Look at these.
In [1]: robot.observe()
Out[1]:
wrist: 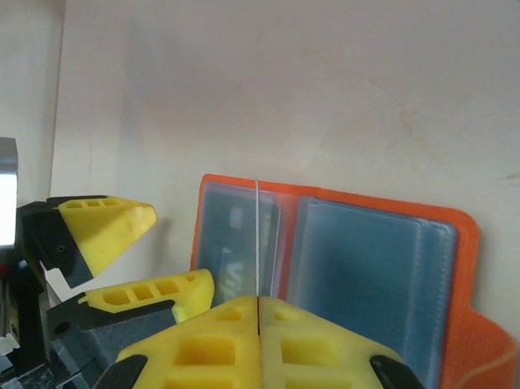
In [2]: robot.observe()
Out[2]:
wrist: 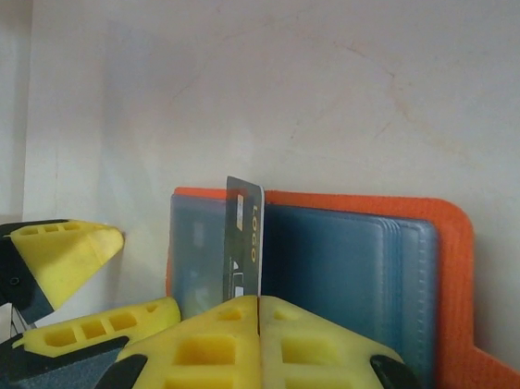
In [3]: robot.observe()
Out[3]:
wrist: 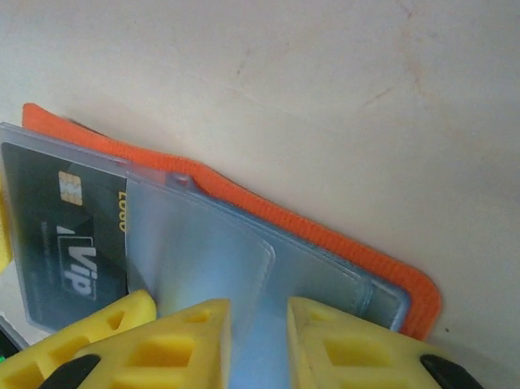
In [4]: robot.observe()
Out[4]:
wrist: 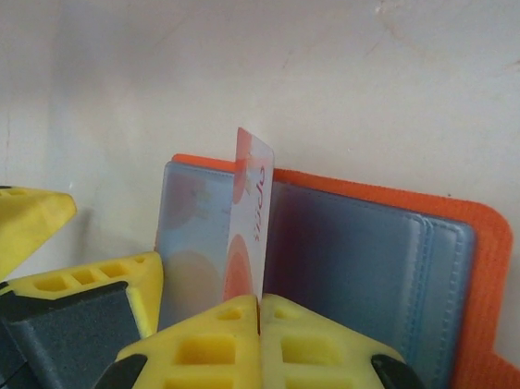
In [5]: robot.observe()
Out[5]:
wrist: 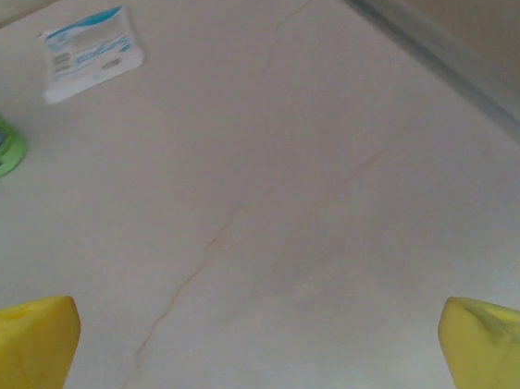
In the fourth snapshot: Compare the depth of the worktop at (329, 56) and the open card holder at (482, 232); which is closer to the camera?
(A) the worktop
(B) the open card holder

B

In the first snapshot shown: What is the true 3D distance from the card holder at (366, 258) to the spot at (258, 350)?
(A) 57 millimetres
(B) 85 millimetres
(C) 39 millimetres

B

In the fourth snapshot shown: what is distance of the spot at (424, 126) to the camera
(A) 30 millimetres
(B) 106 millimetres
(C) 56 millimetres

B

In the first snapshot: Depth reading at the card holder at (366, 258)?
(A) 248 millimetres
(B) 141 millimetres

B

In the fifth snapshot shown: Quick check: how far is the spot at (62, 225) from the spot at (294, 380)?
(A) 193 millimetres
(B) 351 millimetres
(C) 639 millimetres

A

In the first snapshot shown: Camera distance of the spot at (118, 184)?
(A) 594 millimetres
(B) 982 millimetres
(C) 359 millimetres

C

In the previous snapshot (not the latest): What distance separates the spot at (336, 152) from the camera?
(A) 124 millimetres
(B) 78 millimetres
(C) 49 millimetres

A

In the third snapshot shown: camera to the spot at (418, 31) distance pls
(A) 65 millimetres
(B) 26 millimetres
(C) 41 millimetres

A

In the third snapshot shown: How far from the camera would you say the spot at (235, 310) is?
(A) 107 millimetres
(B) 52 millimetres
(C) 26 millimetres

A

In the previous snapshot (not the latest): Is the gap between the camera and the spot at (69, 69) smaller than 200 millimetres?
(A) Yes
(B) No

B

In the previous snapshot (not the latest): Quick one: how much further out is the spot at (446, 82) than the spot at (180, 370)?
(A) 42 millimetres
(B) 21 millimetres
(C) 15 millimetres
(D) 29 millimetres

A

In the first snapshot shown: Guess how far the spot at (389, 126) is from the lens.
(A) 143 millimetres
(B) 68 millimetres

A

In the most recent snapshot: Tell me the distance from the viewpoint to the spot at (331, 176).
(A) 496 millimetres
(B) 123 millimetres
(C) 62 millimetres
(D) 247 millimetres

D

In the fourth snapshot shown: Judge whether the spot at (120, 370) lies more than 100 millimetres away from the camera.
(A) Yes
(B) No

B

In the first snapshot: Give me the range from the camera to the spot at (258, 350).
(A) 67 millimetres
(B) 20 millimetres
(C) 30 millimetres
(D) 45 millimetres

A

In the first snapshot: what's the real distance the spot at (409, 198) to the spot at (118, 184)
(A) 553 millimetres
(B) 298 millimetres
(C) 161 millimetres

B

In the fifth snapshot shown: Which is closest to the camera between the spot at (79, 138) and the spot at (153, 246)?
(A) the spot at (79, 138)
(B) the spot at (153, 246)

B

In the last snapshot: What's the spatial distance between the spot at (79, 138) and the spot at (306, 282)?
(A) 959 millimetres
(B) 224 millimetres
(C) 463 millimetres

B

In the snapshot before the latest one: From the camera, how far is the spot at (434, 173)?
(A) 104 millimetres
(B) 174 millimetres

A

